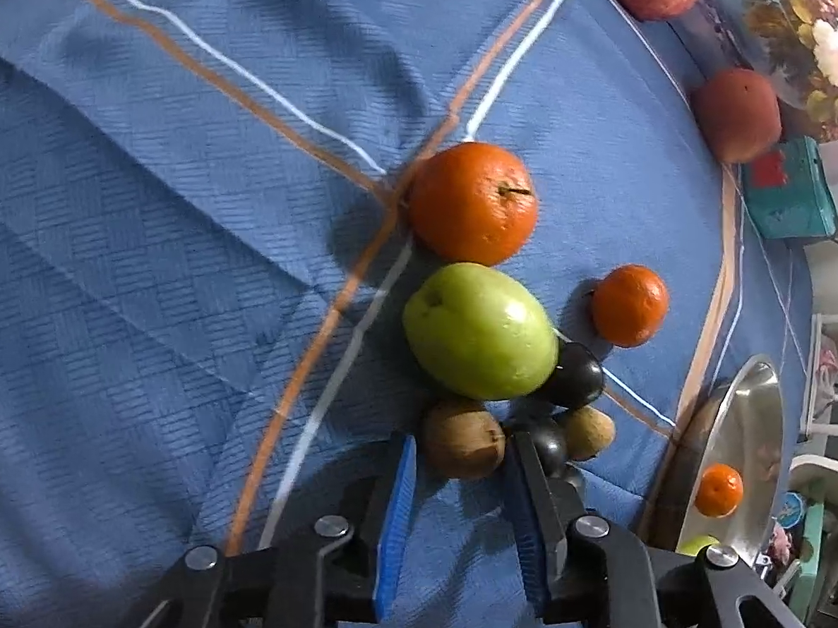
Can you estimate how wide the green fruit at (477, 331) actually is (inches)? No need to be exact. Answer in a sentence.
I'd say 2 inches.
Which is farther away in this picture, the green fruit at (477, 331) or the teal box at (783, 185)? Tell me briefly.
The teal box, I'd say.
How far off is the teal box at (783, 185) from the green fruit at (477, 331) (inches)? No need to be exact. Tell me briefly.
Looks like 14 inches.
